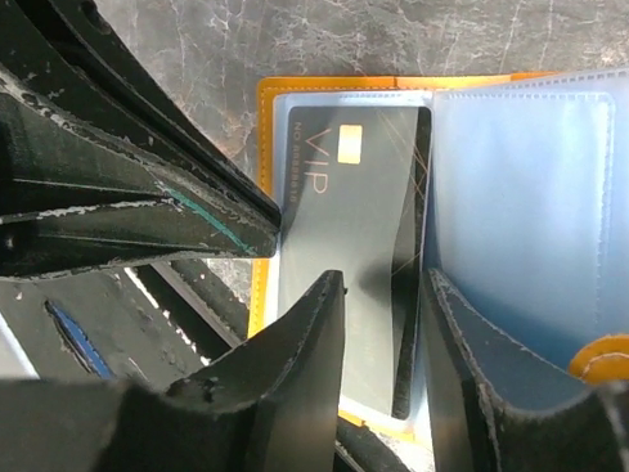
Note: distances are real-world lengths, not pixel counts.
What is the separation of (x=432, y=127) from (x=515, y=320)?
5.1cm

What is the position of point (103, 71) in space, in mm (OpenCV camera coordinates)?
(-53, -42, 148)

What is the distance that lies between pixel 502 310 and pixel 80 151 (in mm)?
113

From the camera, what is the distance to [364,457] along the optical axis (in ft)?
0.660

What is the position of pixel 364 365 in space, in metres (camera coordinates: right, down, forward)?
(0.015, 0.037, 0.157)

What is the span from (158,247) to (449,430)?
11.6 centimetres

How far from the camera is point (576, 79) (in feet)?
0.332

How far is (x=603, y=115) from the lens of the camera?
9.7cm

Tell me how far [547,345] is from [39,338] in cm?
31.2

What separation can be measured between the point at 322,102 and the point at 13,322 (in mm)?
293

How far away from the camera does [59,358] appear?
0.328m

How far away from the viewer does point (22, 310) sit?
35.7 centimetres

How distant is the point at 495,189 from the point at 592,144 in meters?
0.024

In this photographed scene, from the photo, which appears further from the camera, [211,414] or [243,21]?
[243,21]

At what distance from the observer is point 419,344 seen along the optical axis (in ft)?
0.489

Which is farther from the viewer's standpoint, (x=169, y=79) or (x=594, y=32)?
(x=169, y=79)

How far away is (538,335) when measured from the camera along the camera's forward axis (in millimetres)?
113

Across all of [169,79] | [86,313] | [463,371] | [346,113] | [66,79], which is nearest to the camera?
[463,371]

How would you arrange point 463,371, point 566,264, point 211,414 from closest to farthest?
point 211,414 < point 463,371 < point 566,264

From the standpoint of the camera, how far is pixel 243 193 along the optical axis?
0.173 m

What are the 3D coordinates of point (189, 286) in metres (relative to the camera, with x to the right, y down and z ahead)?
(-0.052, 0.021, 0.247)

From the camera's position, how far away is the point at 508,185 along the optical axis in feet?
0.380
